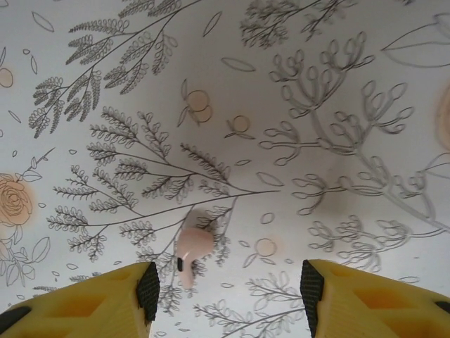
Tell me which way, left or right, the TCP should go for the loose earbud near <192, 251>. Reply in plain English. Answer: left
How much approach distance remains between the fingertips and the loose earbud near <192, 251>? Reply in plain English. Answer: 22 mm forward.
